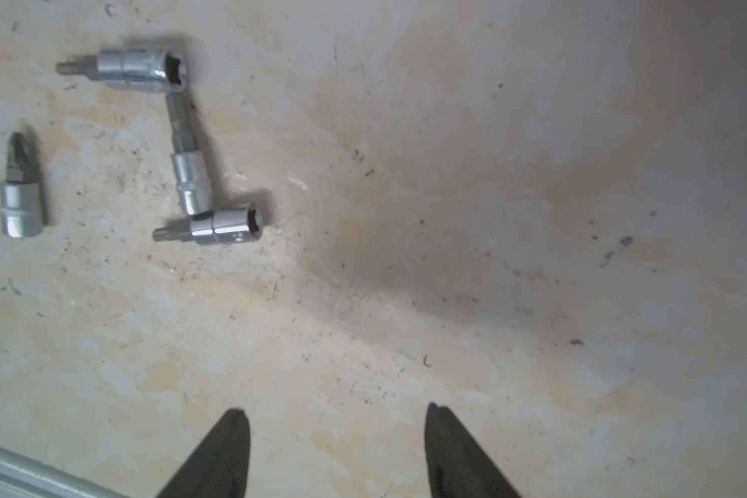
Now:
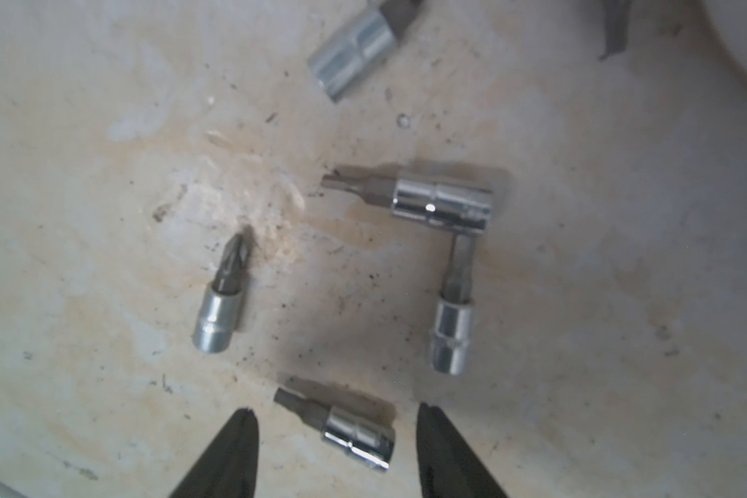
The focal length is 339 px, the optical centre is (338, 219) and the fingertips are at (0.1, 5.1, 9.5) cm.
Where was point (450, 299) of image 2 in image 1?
[176, 152]
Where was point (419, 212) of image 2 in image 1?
[119, 78]
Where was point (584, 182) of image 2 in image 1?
[255, 36]
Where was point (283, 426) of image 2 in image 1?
[115, 306]
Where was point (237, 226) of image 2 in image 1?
[20, 127]
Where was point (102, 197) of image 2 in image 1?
out of view
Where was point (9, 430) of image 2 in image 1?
out of view
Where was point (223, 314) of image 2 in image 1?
[20, 201]
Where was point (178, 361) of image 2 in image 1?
[16, 263]
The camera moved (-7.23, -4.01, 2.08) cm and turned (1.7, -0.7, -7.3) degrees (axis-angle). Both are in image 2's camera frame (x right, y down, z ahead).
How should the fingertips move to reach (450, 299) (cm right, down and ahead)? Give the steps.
Match in image 1: (176, 152)
Lens distortion: small
Without the rotation = (176, 152) rotated by (-1.7, 0.7, 7.3) degrees = (191, 143)
Disparity in x = 191 - 450 = -259 px
Pixels from centre = 191 - 338 = -147 px
Depth = (focal length * move right - pixels from centre * move ahead) / disparity = (339 * (-7.23) - (-147) * 2.08) / (-259) = (-2450.97 - (-305.76)) / (-259) = -2145.21 / (-259) = 8.3 cm
Right of the camera: about 2.7 cm
Down from the camera: about 1.8 cm
From the fingertips = (right, down, depth) - fingertips = (2.7, 1.8, 8.3) - (0.1, 5.1, 9.5) = (2.6, -3.3, -1.2) cm
If I closed now, would that point be between the fingertips? no
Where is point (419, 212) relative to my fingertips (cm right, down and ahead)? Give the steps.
Match in image 1: (119, 78)
Lens distortion: small
Without the rotation = (119, 78) rotated by (-1.7, 0.7, 7.3) degrees = (146, 65)
Disparity in x = 146 - 419 = -273 px
Pixels from centre = 146 - 338 = -192 px
Depth = (focal length * move right - pixels from centre * move ahead) / disparity = (339 * (-7.23) - (-192) * 2.08) / (-273) = (-2450.97 - (-399.36)) / (-273) = -2051.61 / (-273) = 7.5 cm
Right of the camera = (x - centre x) * depth / focal length = (419 - 338) * 7.5 / 339 = 1.8 cm
Down from the camera = (y - centre y) * depth / focal length = (212 - 219) * 7.5 / 339 = -0.2 cm
From the fingertips = (right, down, depth) - fingertips = (1.8, -0.2, 7.5) - (0.1, 5.1, 9.5) = (1.7, -5.3, -2.0) cm
If I closed now, would that point be between the fingertips? no
